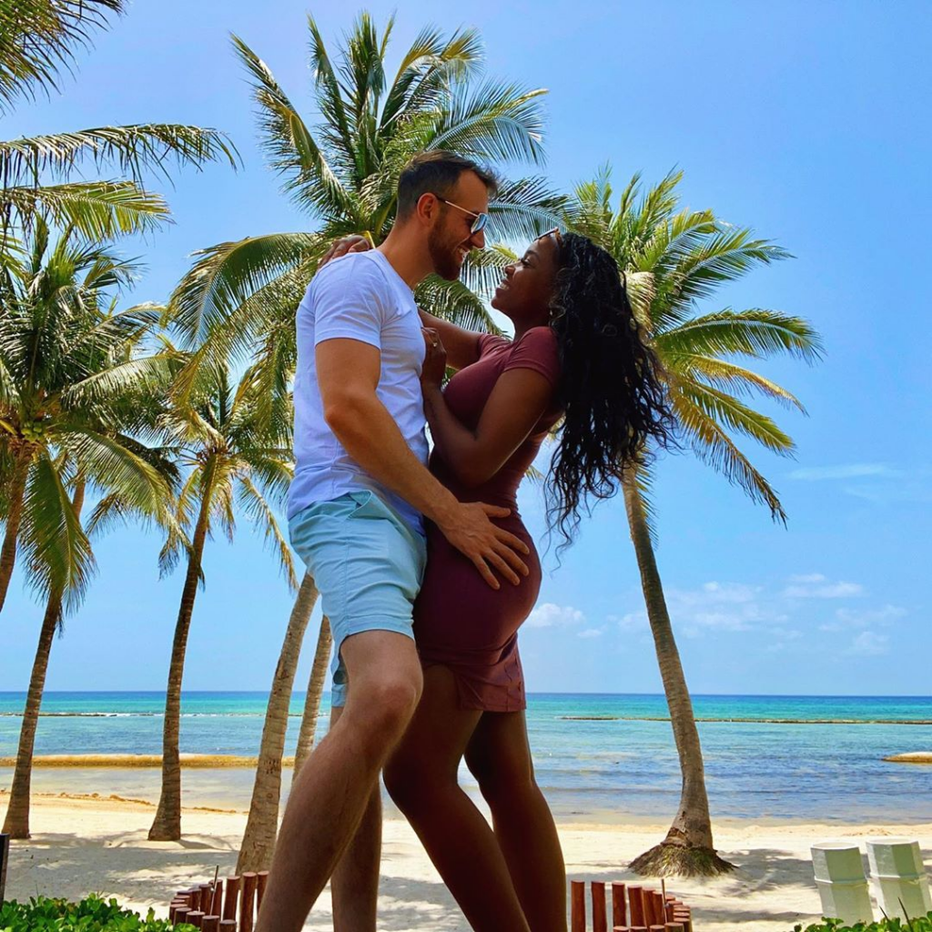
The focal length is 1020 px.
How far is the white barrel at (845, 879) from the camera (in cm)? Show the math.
Endpoints: (837, 843), (850, 924)
Actual size ~ 29.9 cm
Apparent size = sqrt((850 - 837)**2 + (924 - 843)**2) = 82 px
Depth = focal length * actual size / apparent size = 1020 * 29.9 / 82 = 371.9 cm
